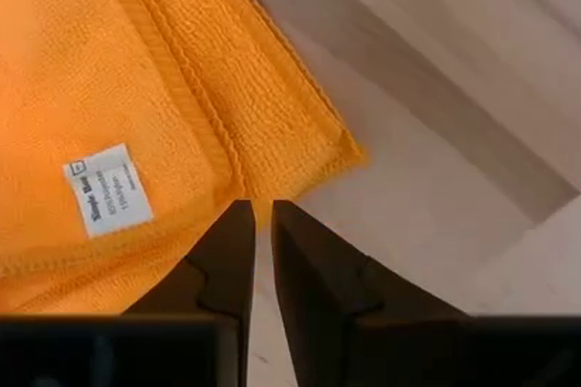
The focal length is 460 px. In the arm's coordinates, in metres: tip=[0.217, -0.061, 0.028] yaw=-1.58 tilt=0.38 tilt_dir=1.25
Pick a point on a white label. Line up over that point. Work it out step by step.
White label: pixel (111, 192)
Spot straight below the gripper: (295, 180)
Error right in the picture: about -0.054 m
Error up in the picture: about -0.006 m
Picture right, in the arm's axes = (cos(yaw), sin(yaw)) = (cos(-1.58), sin(-1.58)) = (-0.009, -1.000)
Picture up, in the arm's axes = (-sin(yaw), cos(yaw)) = (1.000, -0.009)
Move = error right * picture right + error up * picture up = -0.054 * (-0.009, -1.000) + (-0.006) * (1.000, -0.009) = (-0.006, 0.054) m
New position = tip + move = (0.217, -0.061) + (-0.006, 0.054) = (0.211, -0.007) m
Distance to move = sqrt((-0.006)^2 + 0.054^2) = 0.054 m
Lined up before the move (within 0.02 m)? 0.054 >= 0.02, so no
